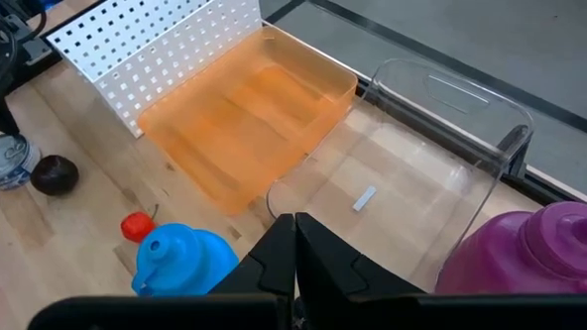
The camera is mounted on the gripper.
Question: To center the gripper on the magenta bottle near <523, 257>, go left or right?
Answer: right

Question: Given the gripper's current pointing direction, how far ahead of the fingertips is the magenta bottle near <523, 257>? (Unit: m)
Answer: 0.088

